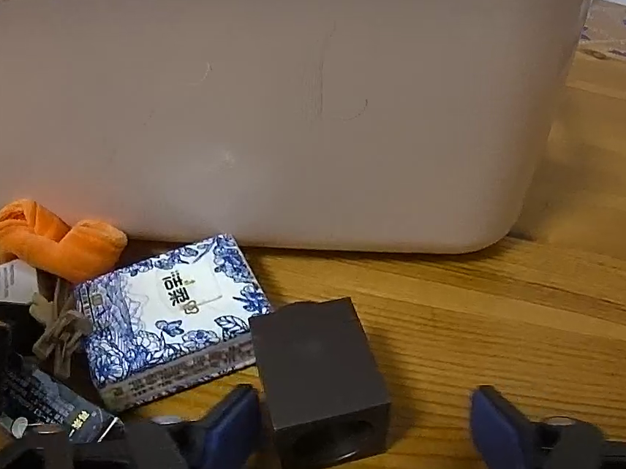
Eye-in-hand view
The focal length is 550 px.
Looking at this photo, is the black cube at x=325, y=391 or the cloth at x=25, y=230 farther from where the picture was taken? cloth
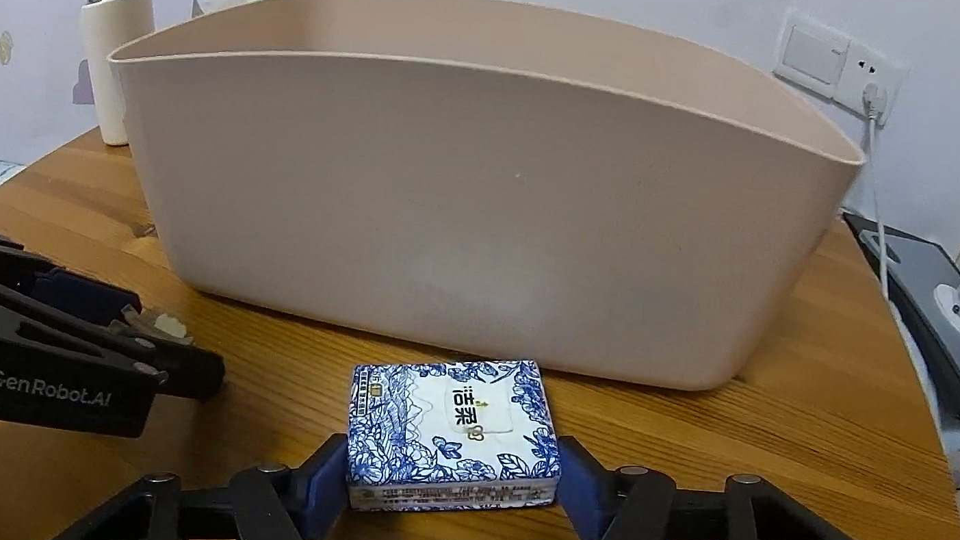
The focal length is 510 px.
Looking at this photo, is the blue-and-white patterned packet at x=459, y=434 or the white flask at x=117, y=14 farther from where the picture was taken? white flask
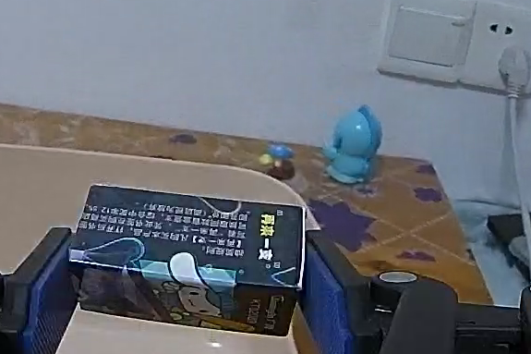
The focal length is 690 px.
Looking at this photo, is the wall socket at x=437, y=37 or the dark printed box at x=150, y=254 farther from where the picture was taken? wall socket
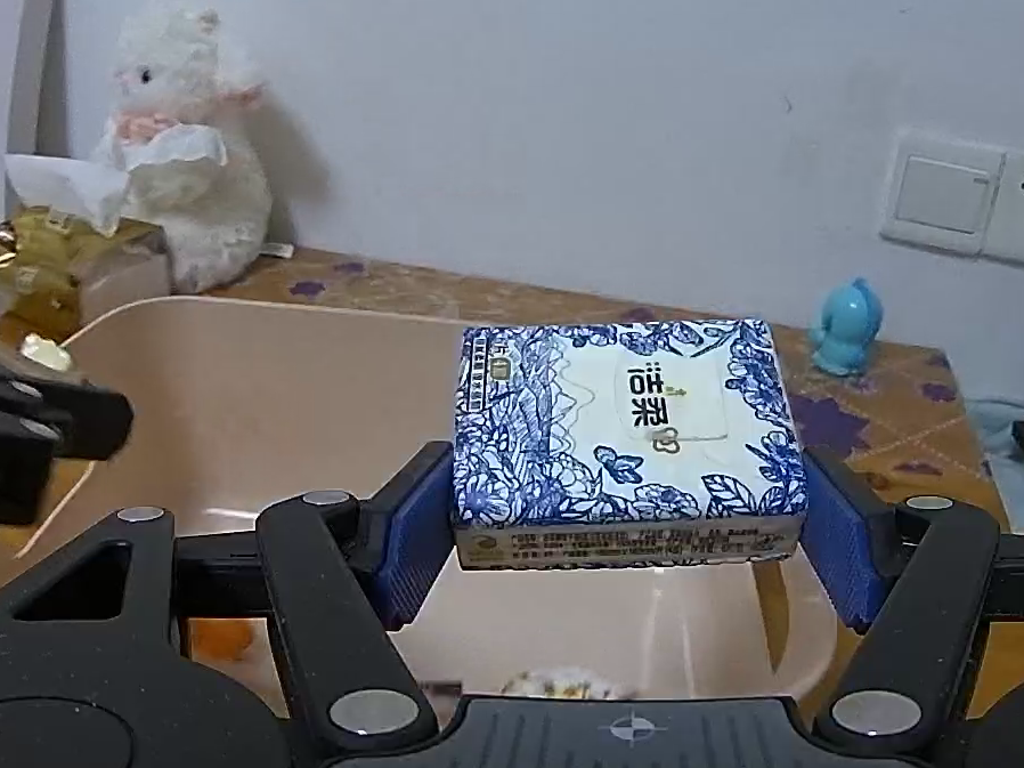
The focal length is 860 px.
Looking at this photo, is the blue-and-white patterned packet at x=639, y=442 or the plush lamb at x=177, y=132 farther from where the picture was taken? plush lamb
